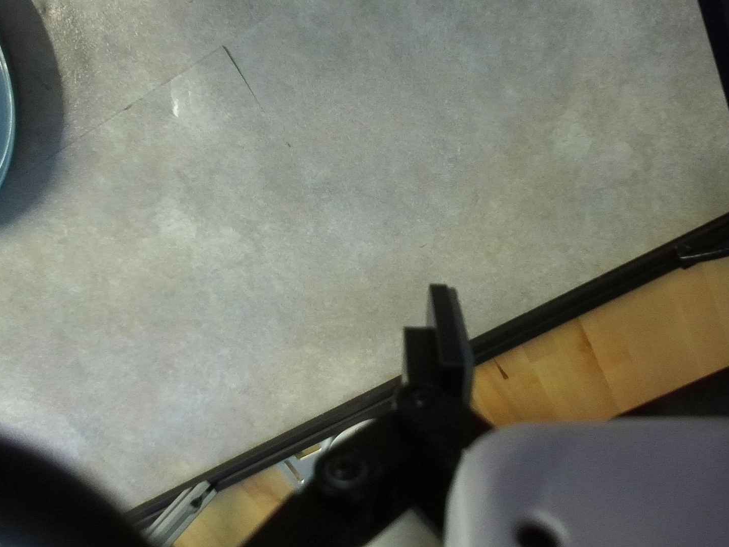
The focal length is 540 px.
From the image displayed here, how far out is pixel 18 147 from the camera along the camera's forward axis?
392mm

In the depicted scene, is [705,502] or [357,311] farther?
[357,311]

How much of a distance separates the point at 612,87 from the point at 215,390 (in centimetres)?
40.6

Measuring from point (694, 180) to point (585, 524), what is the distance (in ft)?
1.439

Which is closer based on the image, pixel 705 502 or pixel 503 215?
pixel 705 502

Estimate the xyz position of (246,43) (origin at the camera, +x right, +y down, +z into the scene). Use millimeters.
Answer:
(-82, -160, 369)

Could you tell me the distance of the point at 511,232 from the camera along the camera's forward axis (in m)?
0.432

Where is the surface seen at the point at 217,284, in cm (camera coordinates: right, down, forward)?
(-12.1, 0.9, 43.9)

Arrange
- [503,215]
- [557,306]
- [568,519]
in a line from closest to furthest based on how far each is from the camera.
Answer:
[568,519], [503,215], [557,306]

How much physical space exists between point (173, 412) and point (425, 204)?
292 mm

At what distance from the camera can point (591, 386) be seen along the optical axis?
1.642ft

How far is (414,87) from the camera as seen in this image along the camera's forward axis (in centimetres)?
38.5

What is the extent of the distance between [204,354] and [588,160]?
1.154 feet

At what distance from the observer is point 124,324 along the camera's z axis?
0.449m

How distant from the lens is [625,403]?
1.671ft

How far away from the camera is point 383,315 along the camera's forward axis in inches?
17.95

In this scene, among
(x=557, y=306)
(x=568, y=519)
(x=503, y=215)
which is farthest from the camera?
(x=557, y=306)

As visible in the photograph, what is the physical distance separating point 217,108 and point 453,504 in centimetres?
36.7

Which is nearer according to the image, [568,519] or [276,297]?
[568,519]

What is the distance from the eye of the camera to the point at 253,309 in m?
0.449

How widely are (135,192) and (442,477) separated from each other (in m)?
0.374

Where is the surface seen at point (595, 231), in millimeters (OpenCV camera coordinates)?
(187, -34, 435)

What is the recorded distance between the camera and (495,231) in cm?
43.1
